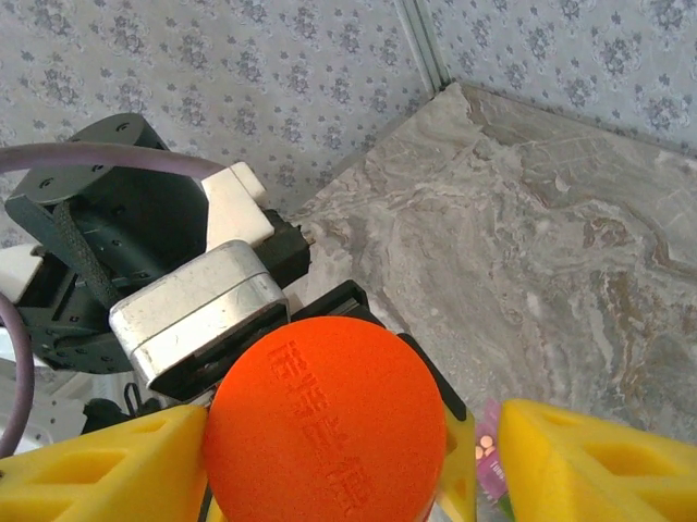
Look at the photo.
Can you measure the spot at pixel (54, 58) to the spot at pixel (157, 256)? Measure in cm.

They're about 54.5 cm apart.

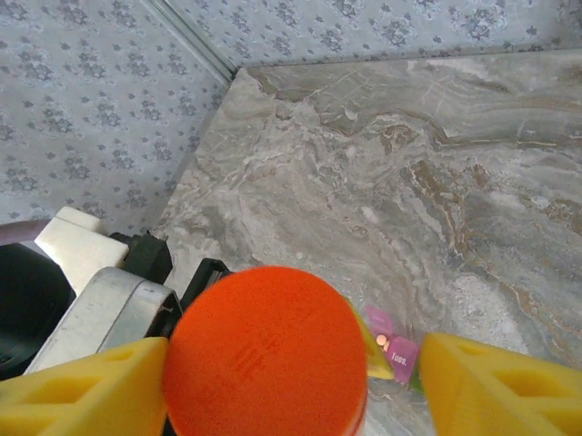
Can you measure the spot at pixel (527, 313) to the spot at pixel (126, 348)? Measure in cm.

They're about 37.3 cm apart.

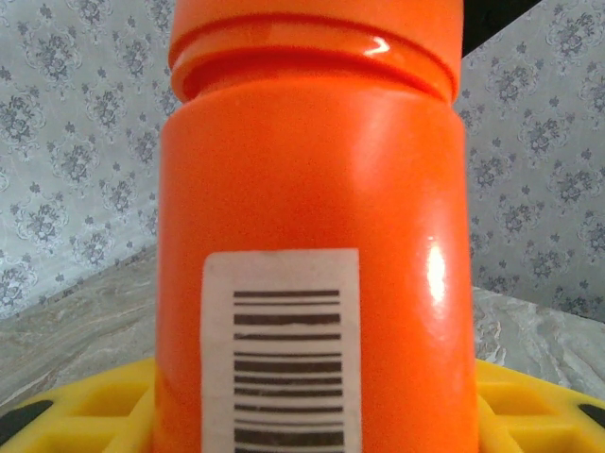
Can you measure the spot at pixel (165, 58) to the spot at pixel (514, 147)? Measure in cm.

They're about 55.6 cm apart.

